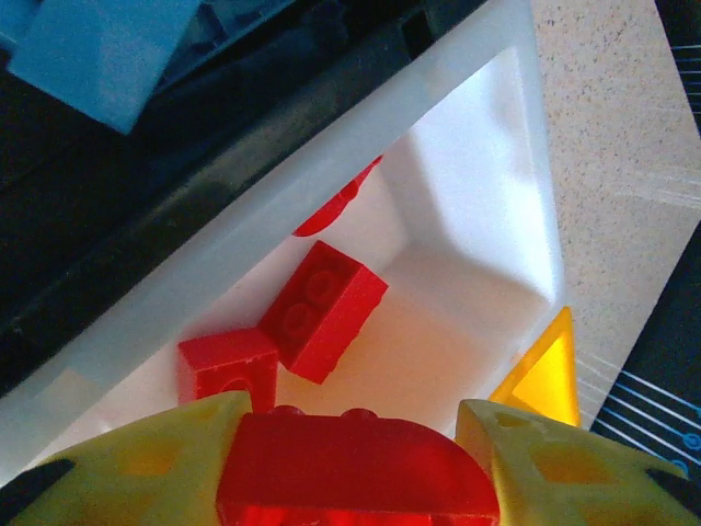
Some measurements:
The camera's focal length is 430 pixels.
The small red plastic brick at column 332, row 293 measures 3.4 cm across.
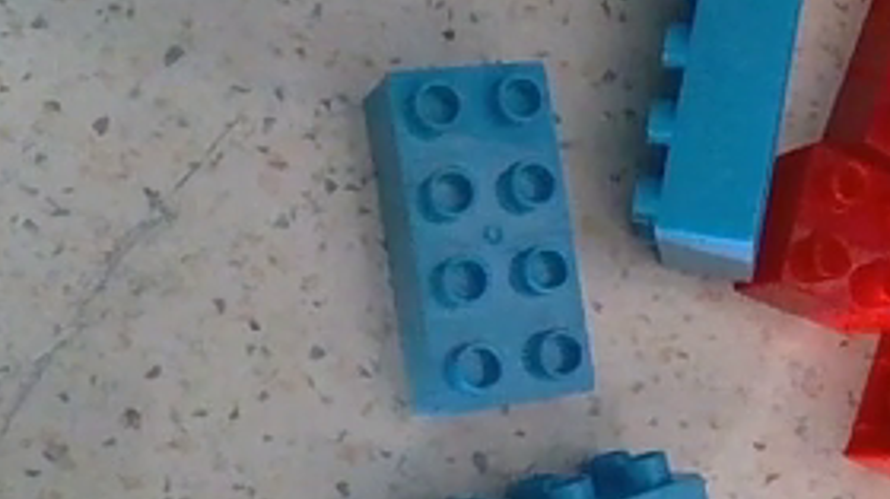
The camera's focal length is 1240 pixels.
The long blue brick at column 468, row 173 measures 3.5 cm across.
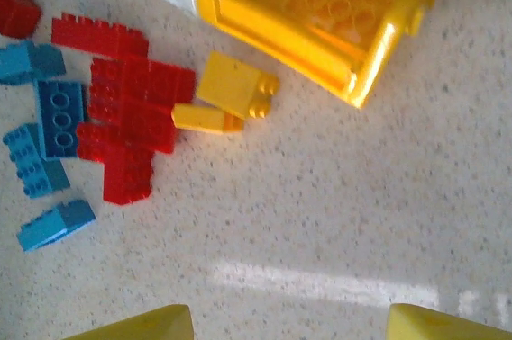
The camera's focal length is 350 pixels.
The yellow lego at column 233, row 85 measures 3.2 cm across.
